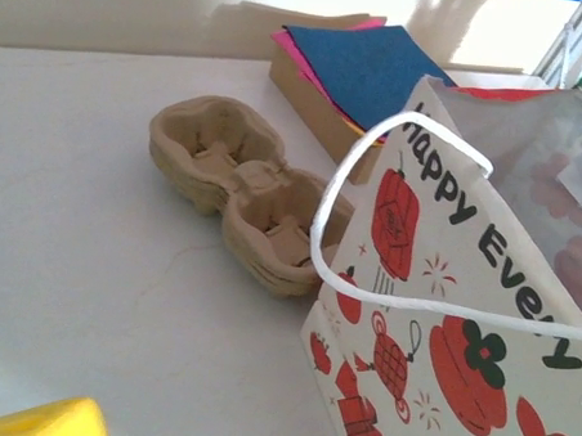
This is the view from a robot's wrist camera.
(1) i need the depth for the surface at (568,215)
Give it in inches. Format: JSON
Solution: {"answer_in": 11.6}
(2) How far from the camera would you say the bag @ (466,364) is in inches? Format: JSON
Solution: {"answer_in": 8.8}
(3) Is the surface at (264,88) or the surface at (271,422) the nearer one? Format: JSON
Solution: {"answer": "surface at (271,422)"}
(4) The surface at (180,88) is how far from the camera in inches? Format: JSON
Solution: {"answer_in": 23.8}
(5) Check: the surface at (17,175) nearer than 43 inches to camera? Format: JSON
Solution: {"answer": true}
